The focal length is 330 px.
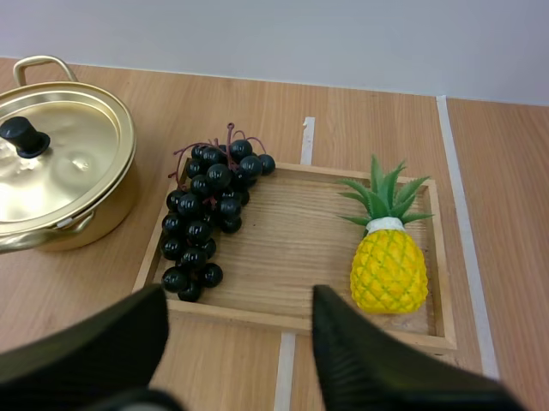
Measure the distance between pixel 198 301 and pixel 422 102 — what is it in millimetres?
356

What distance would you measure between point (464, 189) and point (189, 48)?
14.24 inches

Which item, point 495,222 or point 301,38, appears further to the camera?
point 301,38

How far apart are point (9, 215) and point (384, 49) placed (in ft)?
1.311

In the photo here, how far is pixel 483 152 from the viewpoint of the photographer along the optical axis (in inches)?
14.86

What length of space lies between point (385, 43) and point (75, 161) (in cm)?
34.0

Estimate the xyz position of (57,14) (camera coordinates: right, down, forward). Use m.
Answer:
(-0.262, -0.232, 0.391)

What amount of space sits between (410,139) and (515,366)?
9.64 inches

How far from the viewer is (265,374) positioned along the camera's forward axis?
264 millimetres

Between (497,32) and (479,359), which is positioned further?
(497,32)

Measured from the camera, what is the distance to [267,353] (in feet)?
0.893

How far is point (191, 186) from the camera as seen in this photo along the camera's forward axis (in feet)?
0.955

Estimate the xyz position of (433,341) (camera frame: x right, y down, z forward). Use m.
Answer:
(0.120, 0.102, 0.255)

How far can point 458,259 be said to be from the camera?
1.027ft

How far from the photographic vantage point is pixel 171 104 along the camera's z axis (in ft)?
1.356

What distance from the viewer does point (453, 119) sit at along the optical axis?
0.403m

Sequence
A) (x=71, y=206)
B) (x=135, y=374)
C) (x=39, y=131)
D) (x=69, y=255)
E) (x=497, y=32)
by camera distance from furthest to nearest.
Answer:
(x=497, y=32) > (x=69, y=255) > (x=39, y=131) > (x=71, y=206) > (x=135, y=374)

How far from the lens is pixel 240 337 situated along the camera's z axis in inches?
10.94

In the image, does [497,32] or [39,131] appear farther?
[497,32]

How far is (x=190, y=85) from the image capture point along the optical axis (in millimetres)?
431

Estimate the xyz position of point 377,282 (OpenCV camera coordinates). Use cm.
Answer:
(7.2, 5.4, 24.0)

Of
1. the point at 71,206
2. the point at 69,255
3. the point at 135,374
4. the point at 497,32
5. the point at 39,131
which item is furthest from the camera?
the point at 497,32

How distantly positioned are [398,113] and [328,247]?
0.208 metres
